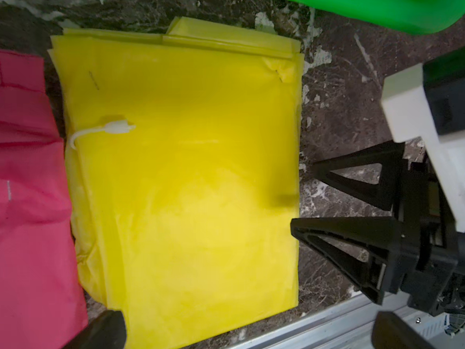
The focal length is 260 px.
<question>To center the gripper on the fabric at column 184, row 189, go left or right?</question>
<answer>Left</answer>
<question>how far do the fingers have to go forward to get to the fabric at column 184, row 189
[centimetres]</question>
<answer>11.3cm</answer>
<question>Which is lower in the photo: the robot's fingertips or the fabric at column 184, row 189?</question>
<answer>The robot's fingertips</answer>
